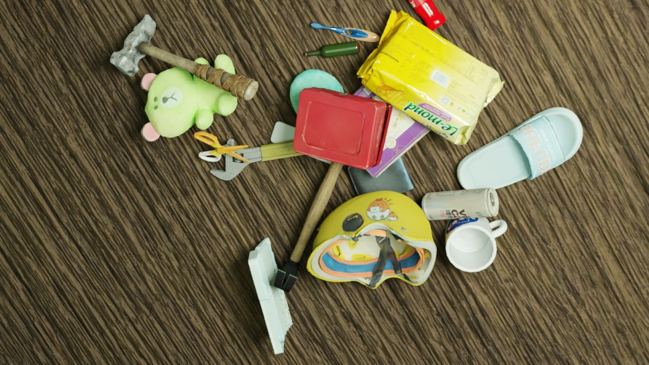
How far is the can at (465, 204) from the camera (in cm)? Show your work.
Opposite edges: (421, 206), (498, 201)
Physical size ≈ 14.6 cm
Size in the image = √((498 - 421)² + (206 - 201)²) = 77 px
Focal length ≈ 620 px
Depth = focal length × physical size / size in the image = 620 × 14.6 / 77 = 117.6 cm
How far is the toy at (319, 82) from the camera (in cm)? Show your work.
Opposite edges: (290, 101), (338, 81)
Physical size ≈ 10.1 cm
Size in the image = √((338 - 290)² + (101 - 81)²) = 52 px
Depth = focal length × physical size / size in the image = 620 × 10.1 / 52 = 120.4 cm
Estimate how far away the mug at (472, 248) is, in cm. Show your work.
Opposite edges: (446, 231), (506, 231)
Physical size ≈ 11.3 cm
Size in the image = 506 - 446 = 60 px
Depth = focal length × physical size / size in the image = 620 × 11.3 / 60 = 116.8 cm
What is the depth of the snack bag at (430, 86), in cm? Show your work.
Opposite edges: (381, 35), (489, 103)
Physical size ≈ 23.0 cm
Size in the image = √((489 - 381)² + (103 - 35)²) = 128 px
Depth = focal length × physical size / size in the image = 620 × 23.0 / 128 = 111.4 cm
